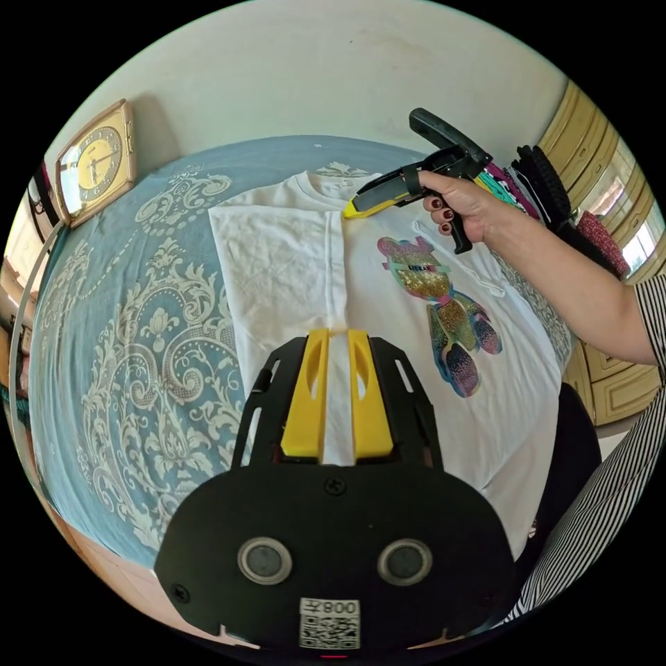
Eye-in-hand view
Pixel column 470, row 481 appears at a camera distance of 6in.
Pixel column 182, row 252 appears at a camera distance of 8in.
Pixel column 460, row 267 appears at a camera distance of 11in.
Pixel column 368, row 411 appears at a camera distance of 3in.
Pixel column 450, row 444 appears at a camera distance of 7in.
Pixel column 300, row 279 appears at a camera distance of 8in.
